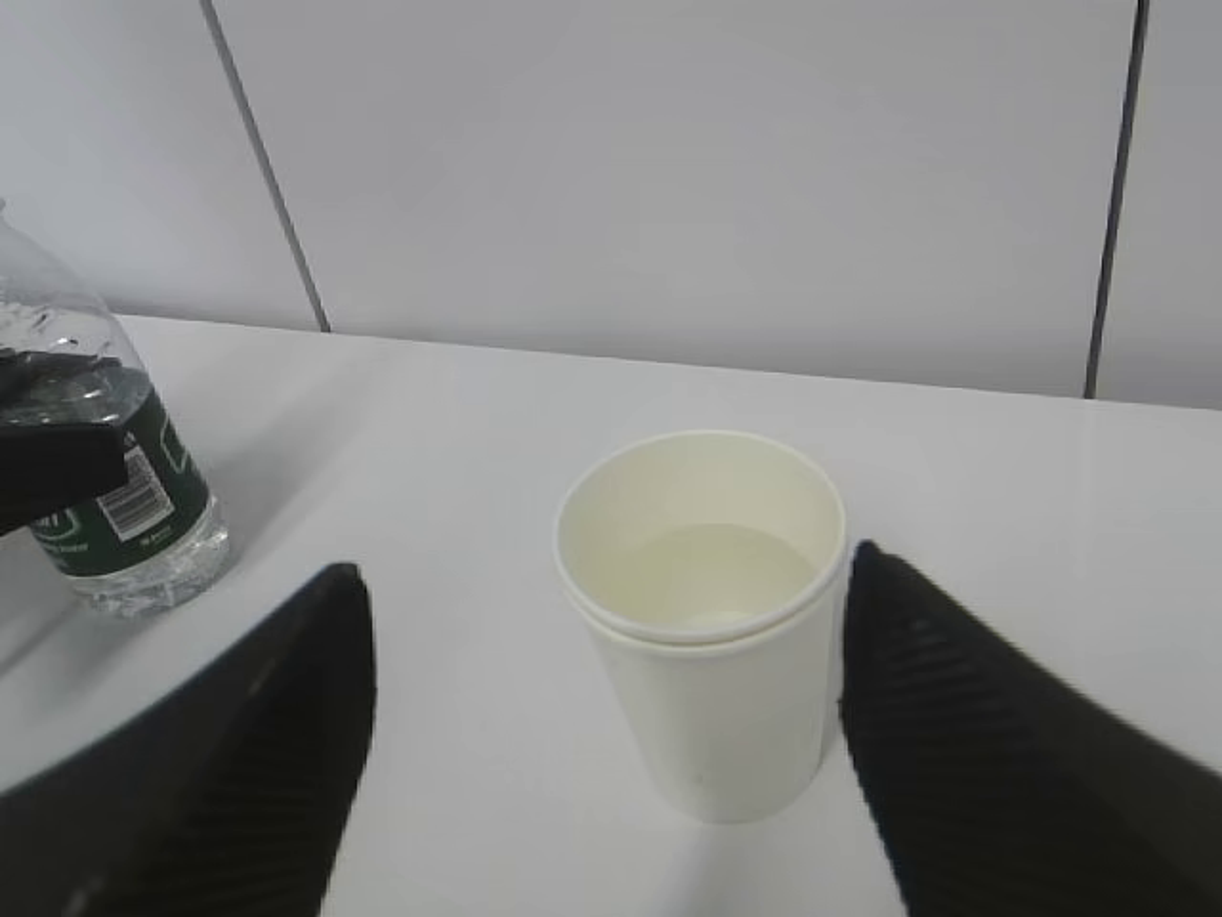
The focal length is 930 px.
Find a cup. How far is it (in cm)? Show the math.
Location: (701, 539)
Endpoints: (654, 440), (810, 778)
Size in pixels = sqrt((810 - 654)^2 + (778 - 440)^2) = 372 px
Real size: about 10.3 cm
Distance from the camera = focal length * real size / size in pixels = 930 * 10.3 / 372 = 25.8 cm
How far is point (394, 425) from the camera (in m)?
0.45
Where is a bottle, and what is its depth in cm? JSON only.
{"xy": [138, 549], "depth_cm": 34.4}
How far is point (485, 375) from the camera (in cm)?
47.7
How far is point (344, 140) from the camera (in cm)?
47.3
